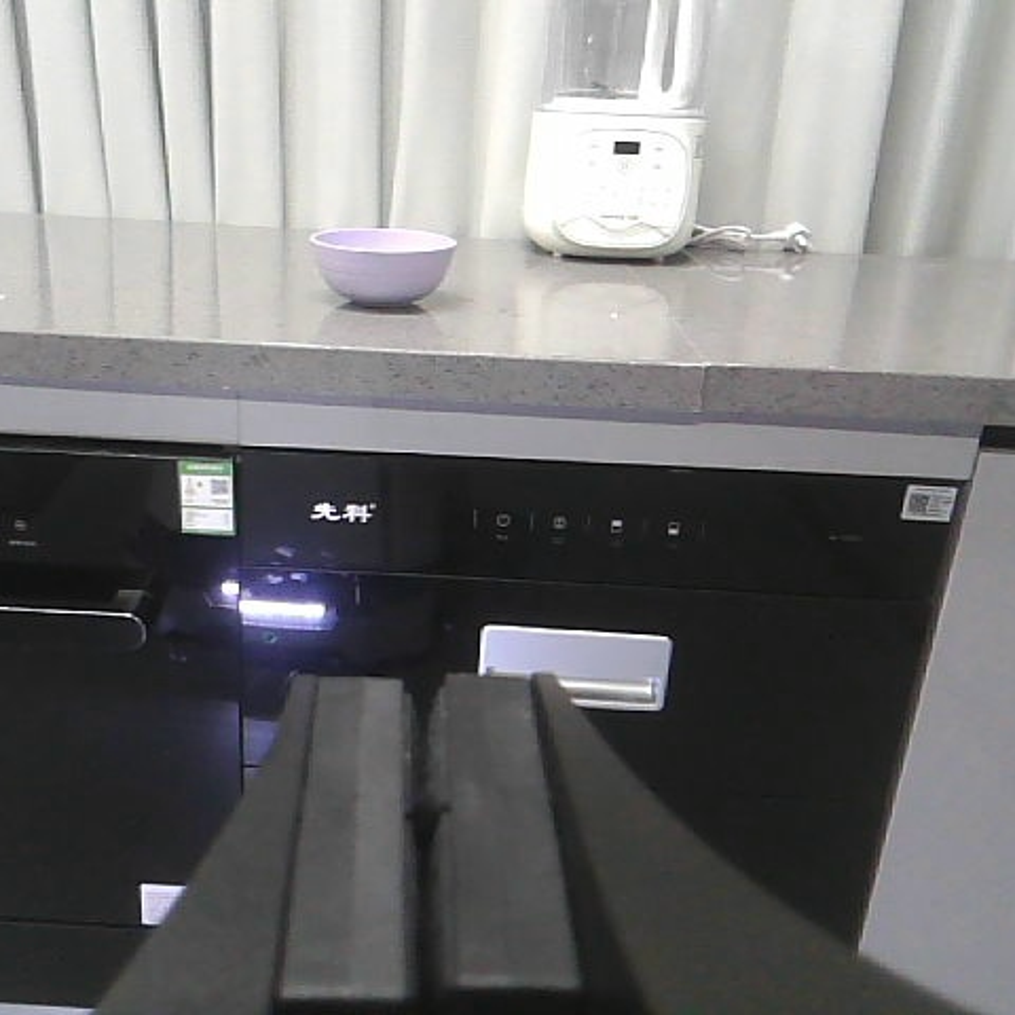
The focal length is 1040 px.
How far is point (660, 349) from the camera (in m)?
0.843
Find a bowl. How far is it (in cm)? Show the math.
Position in the image: (368, 265)
Endpoints: (320, 267), (447, 267)
Apparent size = 447 - 320 = 127 px
Real size: about 11.3 cm
Distance from the camera = focal length * real size / apparent size = 1040 * 11.3 / 127 = 92.5 cm
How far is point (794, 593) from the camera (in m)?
0.878
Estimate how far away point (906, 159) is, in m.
1.359
